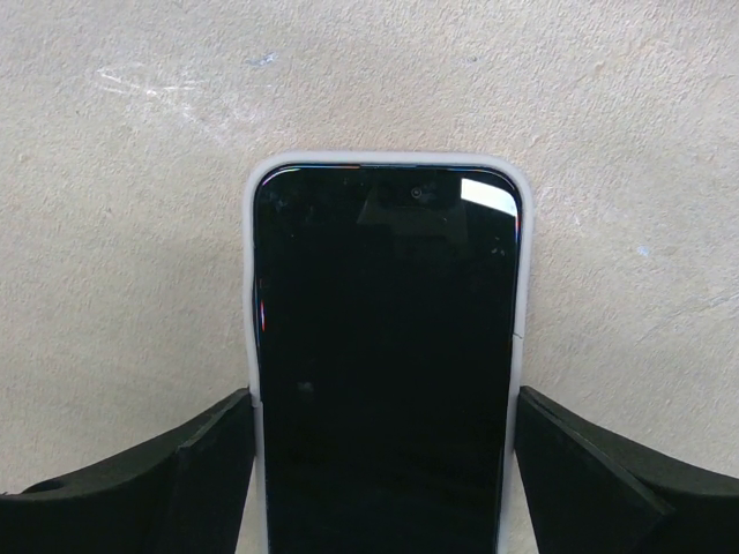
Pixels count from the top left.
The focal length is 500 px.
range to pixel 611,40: 0.13m.
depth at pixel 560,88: 0.13m.
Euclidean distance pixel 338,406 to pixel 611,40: 0.12m.
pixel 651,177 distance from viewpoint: 0.14m.
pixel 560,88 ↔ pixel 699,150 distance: 0.04m.
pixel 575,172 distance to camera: 0.14m.
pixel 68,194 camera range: 0.14m.
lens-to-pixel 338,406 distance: 0.14m.
